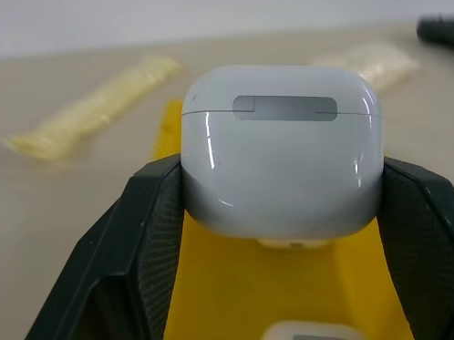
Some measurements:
the white case camera depth = 9 centimetres.
the white case grip opening = 5 centimetres.
